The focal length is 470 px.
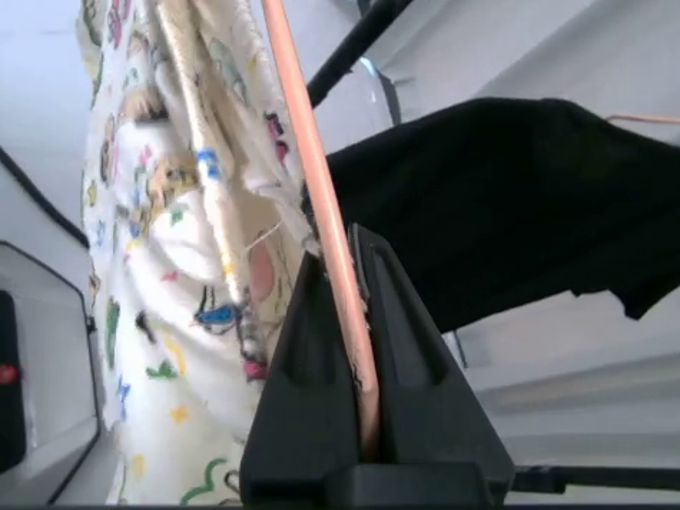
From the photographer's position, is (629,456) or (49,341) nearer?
(49,341)

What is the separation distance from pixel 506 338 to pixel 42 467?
4.236 ft

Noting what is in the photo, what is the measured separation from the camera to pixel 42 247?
0.990m

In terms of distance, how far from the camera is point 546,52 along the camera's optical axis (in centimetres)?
133.5

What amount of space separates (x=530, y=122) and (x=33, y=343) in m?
0.774

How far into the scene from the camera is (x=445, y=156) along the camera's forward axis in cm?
53.8

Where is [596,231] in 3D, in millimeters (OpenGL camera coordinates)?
(318, 29, -599)

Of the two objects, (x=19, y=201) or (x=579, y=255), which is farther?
(x=19, y=201)

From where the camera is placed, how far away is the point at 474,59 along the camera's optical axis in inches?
61.57

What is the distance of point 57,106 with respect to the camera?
3.667 ft

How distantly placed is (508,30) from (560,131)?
1.145 metres

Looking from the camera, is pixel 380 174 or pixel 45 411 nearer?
pixel 380 174

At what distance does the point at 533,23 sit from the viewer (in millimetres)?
1372

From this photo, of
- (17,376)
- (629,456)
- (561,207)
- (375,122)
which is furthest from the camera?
(375,122)

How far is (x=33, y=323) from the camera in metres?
0.718

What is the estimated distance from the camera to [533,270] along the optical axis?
0.669 meters

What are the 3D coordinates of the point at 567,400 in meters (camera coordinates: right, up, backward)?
(0.592, -0.380, -1.251)

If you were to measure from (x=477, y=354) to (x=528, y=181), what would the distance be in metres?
1.145

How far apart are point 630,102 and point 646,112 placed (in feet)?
0.155

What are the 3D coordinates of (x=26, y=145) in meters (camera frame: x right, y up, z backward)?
(-0.743, 0.260, -1.042)

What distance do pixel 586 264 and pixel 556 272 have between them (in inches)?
1.52

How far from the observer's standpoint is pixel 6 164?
0.996 meters

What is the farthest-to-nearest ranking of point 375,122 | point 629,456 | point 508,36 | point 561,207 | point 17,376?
1. point 375,122
2. point 508,36
3. point 629,456
4. point 17,376
5. point 561,207
